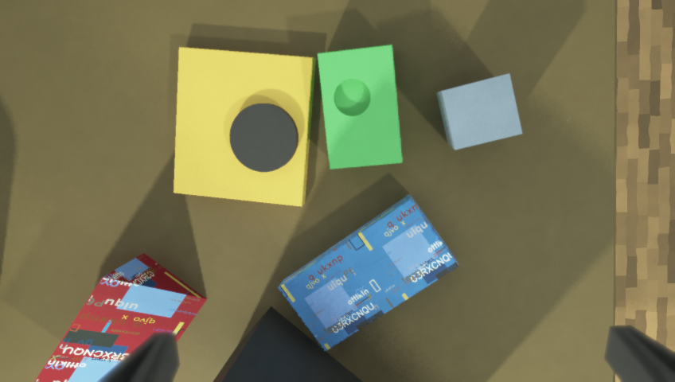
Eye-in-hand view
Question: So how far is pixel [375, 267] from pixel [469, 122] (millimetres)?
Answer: 111 mm

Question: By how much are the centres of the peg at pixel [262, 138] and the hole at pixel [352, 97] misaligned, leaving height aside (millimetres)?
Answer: 63 mm

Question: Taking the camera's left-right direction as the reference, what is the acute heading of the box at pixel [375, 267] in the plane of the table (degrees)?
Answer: 36 deg

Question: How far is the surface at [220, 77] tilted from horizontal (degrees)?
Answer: 0 deg

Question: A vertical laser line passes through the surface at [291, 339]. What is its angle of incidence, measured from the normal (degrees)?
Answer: 90 deg

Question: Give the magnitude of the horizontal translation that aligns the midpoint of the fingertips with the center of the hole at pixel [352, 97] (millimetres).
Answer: 57 mm

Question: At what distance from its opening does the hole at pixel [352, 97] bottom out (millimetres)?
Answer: 6 mm

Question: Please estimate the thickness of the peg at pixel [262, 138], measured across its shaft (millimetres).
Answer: 43 mm

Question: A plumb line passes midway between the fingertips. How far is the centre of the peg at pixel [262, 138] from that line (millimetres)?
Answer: 90 mm

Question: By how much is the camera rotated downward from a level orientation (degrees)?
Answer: 79 deg

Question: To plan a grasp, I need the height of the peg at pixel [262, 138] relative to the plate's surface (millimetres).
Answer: 6 mm

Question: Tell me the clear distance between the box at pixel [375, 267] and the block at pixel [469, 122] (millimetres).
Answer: 40 mm

